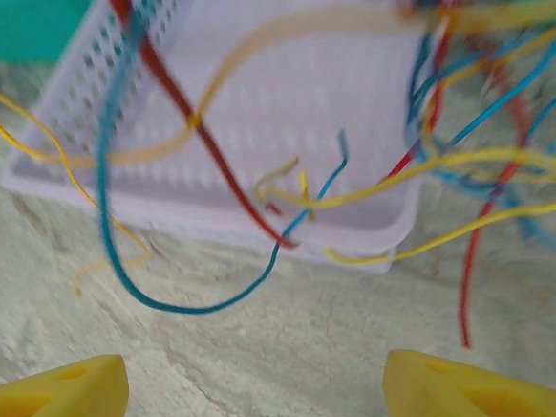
The off-center distance of the teal basket near (13, 31) from the gripper centerline is 24 cm to the left.
The up/down offset of the teal basket near (13, 31) from the tool axis, in the gripper's frame, is 9 cm up.
Along the gripper's pointing direction, the teal basket near (13, 31) lies ahead of the fingertips by 35 cm.
